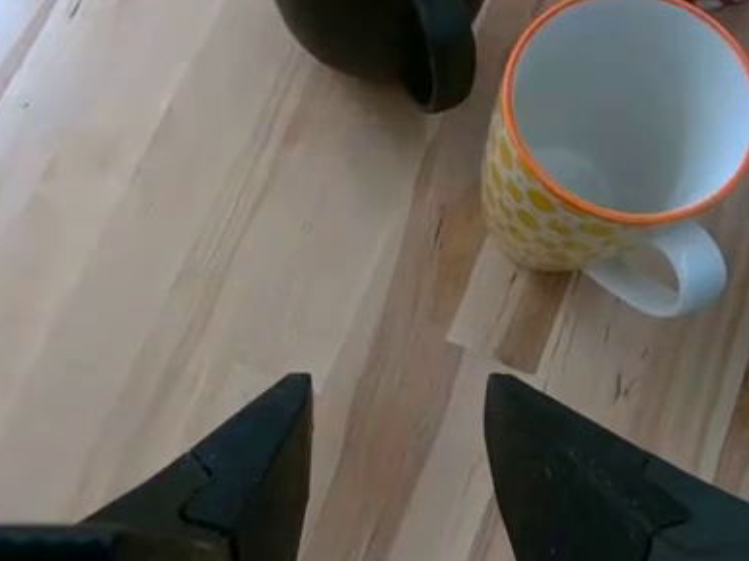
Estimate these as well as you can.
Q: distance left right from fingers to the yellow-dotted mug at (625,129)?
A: Right by 107 mm.
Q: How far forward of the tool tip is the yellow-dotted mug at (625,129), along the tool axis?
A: 180 mm.
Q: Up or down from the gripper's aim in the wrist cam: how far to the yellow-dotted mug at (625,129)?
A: Up by 30 mm.
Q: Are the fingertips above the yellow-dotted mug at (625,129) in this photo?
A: No.
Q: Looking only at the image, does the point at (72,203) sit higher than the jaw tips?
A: Yes.
